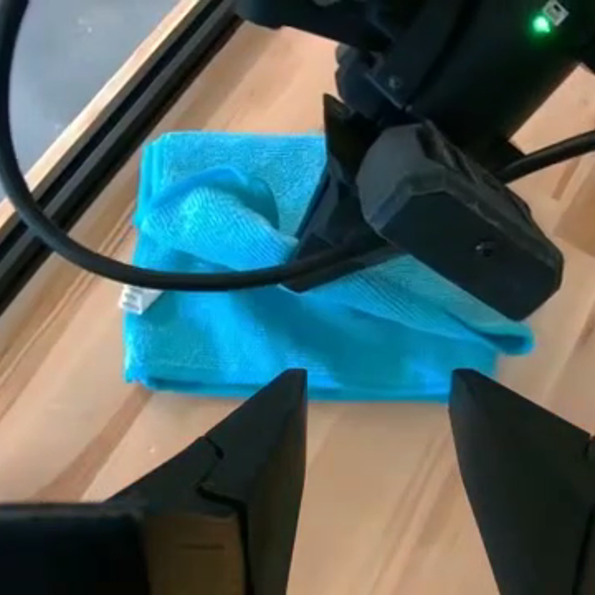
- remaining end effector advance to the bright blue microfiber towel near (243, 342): 14.5 cm.
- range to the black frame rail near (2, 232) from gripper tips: 24.7 cm.
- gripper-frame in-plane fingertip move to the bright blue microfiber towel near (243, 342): Left 5.7 cm / down 5.4 cm.
